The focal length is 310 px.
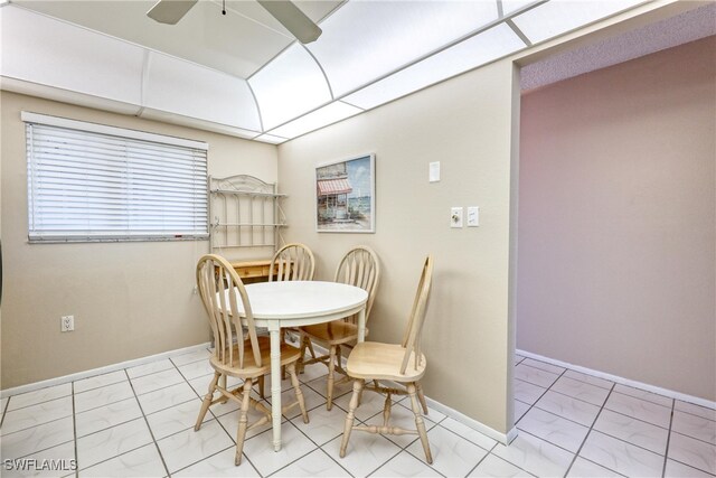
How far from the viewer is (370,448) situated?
164 centimetres

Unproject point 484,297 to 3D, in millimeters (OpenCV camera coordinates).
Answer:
(732, 336, 1767)

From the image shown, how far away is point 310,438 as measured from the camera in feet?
5.66

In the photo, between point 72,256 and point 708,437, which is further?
point 72,256

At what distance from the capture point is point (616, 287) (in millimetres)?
2338

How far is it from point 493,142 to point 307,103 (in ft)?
4.97

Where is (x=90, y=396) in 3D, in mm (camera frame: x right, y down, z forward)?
(-1880, 1107, 2148)

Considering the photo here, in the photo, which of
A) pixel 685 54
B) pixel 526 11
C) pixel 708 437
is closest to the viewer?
pixel 526 11

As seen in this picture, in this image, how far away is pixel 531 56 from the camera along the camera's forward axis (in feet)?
5.28

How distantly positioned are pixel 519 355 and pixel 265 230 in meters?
2.87

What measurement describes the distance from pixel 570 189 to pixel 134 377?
3.85 m

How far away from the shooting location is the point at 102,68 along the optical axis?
83.0 inches

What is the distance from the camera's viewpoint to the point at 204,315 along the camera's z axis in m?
2.99

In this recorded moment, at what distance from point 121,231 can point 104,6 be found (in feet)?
5.26

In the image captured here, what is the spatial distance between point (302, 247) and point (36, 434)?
6.61 feet

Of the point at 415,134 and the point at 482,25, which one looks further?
the point at 415,134

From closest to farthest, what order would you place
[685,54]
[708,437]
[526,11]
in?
[526,11] → [708,437] → [685,54]

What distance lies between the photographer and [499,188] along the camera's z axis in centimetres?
169

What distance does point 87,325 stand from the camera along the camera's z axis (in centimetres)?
243

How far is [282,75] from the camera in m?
2.38

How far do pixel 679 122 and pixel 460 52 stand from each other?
1656mm

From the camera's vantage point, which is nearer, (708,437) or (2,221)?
(708,437)

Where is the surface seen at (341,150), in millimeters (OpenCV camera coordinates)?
(-142, -775, 2686)
